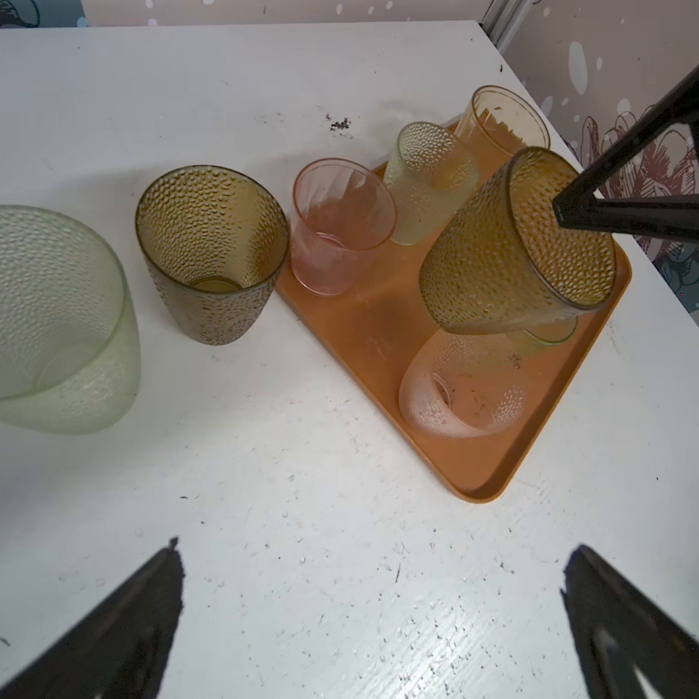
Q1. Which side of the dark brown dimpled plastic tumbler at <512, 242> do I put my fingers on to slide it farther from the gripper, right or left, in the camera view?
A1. Left

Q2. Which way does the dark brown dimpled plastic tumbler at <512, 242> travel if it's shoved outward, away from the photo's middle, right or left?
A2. Right

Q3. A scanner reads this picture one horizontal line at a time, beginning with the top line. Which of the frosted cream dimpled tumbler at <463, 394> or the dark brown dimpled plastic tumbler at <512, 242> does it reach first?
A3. The dark brown dimpled plastic tumbler

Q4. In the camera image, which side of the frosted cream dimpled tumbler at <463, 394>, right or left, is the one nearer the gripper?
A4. Left

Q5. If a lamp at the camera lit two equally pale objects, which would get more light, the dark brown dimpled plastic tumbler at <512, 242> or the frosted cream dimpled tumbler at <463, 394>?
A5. The dark brown dimpled plastic tumbler

